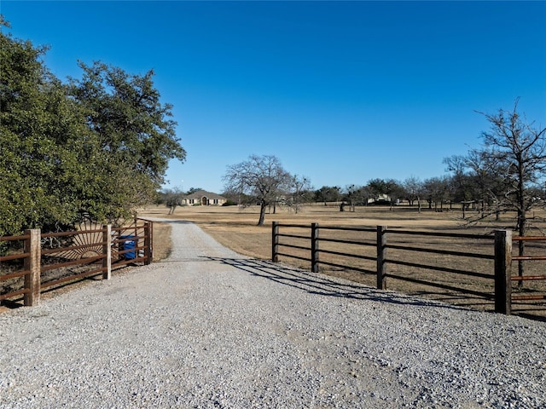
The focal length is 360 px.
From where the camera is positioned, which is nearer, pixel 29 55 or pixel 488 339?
pixel 488 339

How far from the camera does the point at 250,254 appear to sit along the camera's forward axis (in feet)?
49.2

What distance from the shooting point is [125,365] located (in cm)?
390

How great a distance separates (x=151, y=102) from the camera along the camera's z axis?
708 inches

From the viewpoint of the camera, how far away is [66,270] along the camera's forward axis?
38.1 ft

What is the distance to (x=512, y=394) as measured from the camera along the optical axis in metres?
3.21

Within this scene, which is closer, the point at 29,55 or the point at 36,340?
the point at 36,340

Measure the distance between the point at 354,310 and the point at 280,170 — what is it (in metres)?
36.9

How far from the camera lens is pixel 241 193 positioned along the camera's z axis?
42.5m

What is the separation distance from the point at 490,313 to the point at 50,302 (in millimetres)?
7696

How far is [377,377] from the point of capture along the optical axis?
11.9 ft

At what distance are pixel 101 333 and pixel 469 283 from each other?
8.63 metres

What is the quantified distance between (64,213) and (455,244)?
1945 cm

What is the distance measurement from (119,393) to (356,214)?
68.4m

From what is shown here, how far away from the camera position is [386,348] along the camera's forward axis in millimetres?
4391

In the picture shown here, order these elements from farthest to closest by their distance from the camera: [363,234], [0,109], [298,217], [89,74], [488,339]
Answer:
[298,217], [363,234], [89,74], [0,109], [488,339]

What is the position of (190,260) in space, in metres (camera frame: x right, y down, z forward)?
(-2.90, 1.97, 12.71)

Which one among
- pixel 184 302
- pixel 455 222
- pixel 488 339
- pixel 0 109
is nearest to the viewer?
pixel 488 339

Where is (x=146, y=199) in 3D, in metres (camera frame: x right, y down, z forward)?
(-5.19, -0.19, 14.79)

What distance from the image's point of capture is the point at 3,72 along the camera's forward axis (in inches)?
405

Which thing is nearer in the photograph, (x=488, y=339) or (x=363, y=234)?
(x=488, y=339)

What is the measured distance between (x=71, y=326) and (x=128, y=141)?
11975 millimetres

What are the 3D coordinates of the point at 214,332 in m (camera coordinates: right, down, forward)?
(-0.81, 1.77, 4.98)
